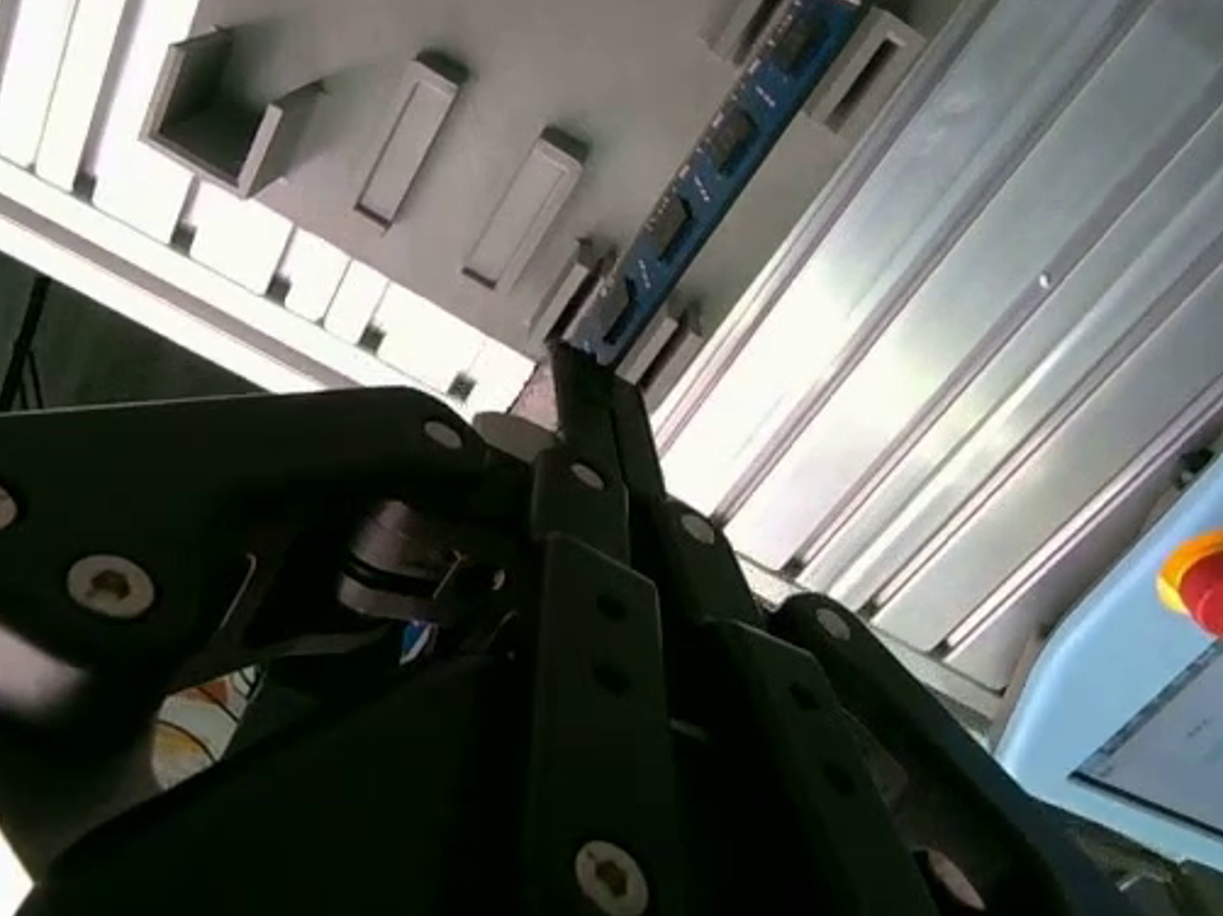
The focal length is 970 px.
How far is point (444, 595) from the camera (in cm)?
11.7
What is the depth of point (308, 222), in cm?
34.5
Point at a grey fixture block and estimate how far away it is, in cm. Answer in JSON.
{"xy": [230, 140], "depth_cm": 32.3}
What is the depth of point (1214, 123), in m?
0.304
